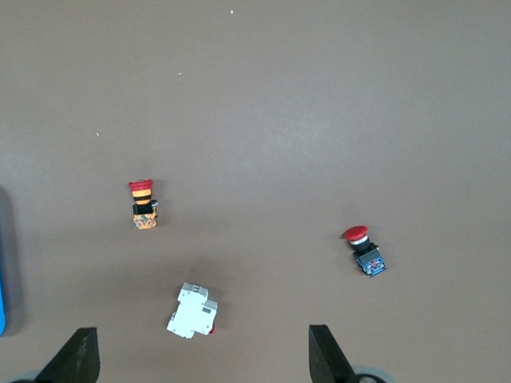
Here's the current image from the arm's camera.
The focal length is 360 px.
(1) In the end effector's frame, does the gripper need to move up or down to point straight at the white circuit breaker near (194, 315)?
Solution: It's down in the gripper's frame.
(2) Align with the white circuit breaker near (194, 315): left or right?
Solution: For the white circuit breaker near (194, 315), it's left.
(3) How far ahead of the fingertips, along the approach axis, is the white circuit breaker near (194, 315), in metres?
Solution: Estimated 0.397 m.
